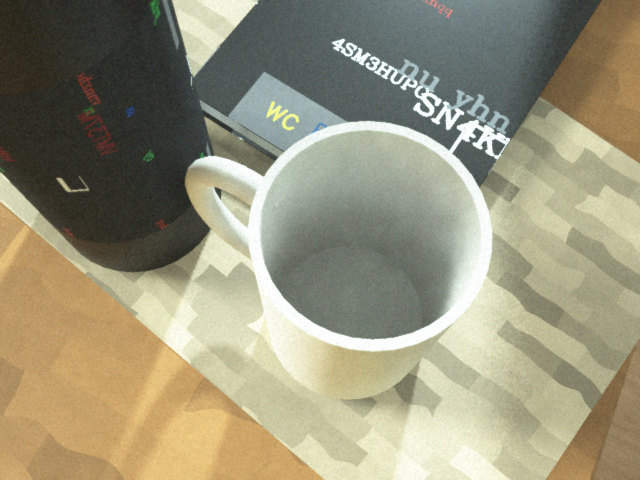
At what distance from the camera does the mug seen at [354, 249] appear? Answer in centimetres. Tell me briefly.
31.5 cm from the camera.
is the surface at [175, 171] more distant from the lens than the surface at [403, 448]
No
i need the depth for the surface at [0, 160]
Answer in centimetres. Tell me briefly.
It's about 21.4 cm away.
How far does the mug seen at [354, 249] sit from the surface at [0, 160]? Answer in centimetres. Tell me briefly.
My estimate is 15.4 cm.
